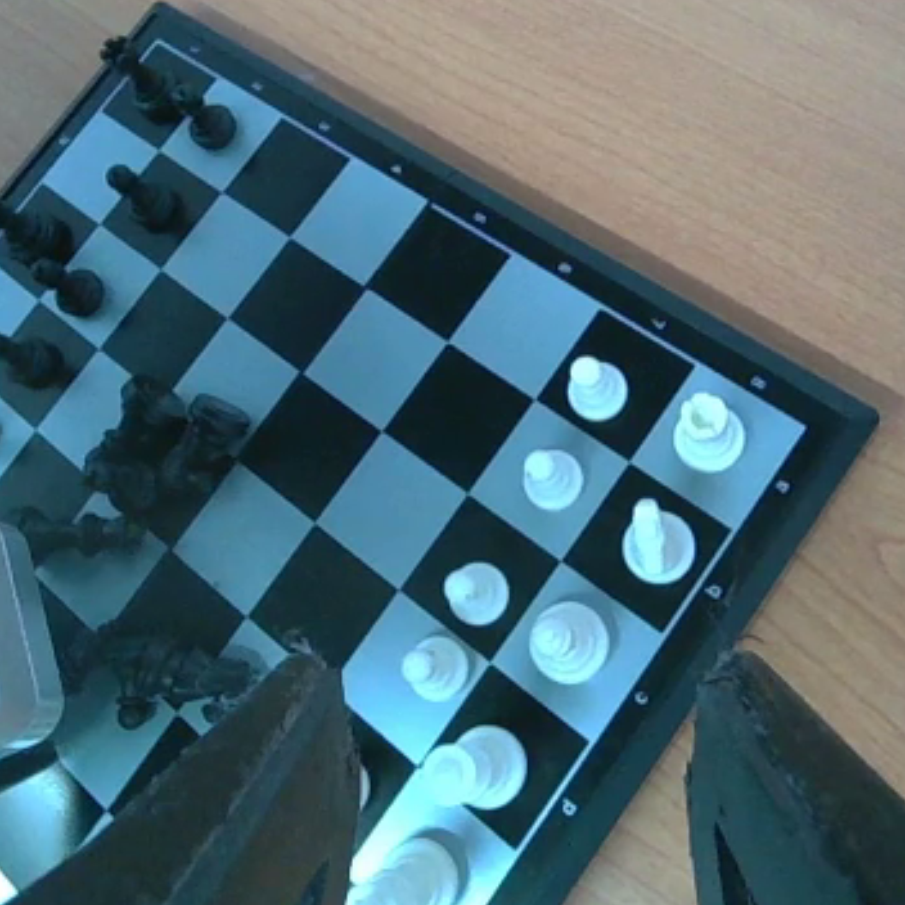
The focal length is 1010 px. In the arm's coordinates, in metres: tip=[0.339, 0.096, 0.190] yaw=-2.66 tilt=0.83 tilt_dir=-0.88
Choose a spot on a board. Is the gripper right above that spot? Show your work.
Board: at (348, 289)
Spot straight below the gripper: (666, 718)
Offset right in the image ≈ -0.090 m
Offset up in the image ≈ 0.120 m
Image right, in the arm's axes = (cos(yaw), sin(yaw)) = (cos(-2.66), sin(-2.66)) = (-0.886, -0.463)
Image up, in the arm's axes = (-sin(yaw), cos(yaw)) = (0.463, -0.886)
Move = offset right × image right + offset up × image up = -0.090 × (-0.886, -0.463) + 0.120 × (0.463, -0.886) = (0.135, -0.065) m
Goal = tip + move = (0.339, 0.096) + (0.135, -0.065) = (0.474, 0.031) m
Distance to move = √(0.135² + (-0.065)²) = 0.150 m
Lined up (within 0.02 m)? 0.150 ≥ 0.02, so no
